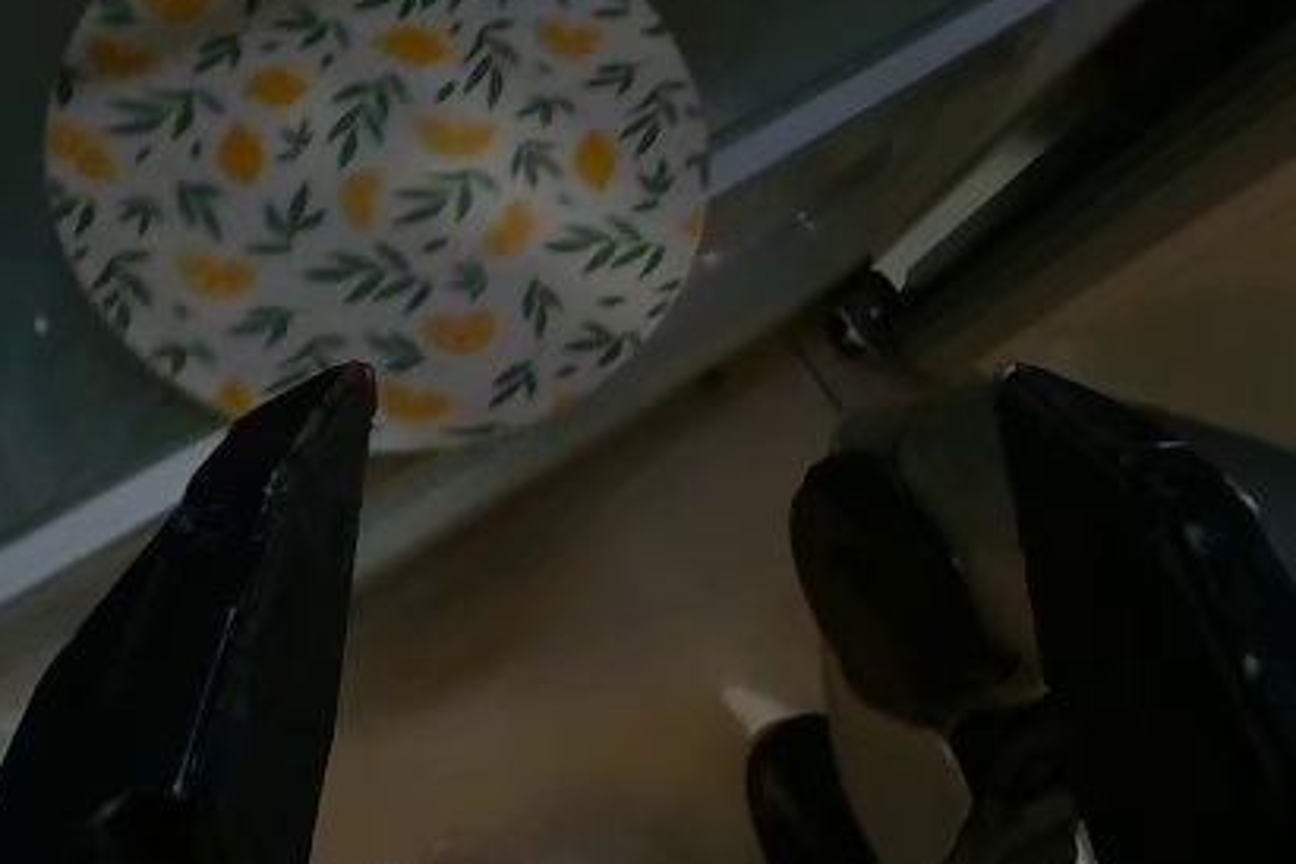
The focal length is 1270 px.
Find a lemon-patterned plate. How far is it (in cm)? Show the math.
Location: (376, 121)
Endpoints: (60, 80), (698, 230)
Size in the image = sqrt((698 - 60)**2 + (230 - 80)**2) = 655 px
True size ~ 14.1 cm
Distance from the camera = focal length * true size / size in the image = 1270 * 14.1 / 655 = 27.3 cm
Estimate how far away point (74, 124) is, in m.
0.261
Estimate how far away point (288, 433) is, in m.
0.090
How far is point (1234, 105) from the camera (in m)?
0.309
